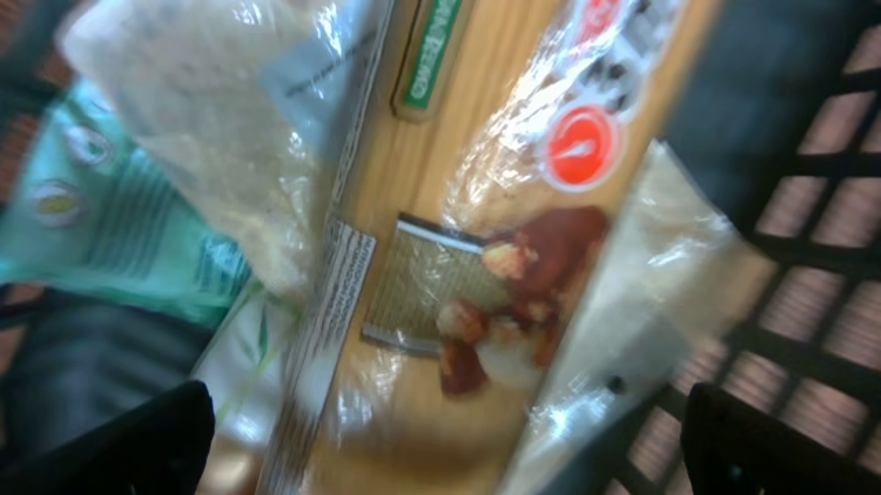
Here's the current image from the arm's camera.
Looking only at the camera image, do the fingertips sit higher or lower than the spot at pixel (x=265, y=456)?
higher
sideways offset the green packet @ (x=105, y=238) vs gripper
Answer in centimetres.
10 to the left
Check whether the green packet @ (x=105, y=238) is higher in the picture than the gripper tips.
yes
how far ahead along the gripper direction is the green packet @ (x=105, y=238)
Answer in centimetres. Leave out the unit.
5
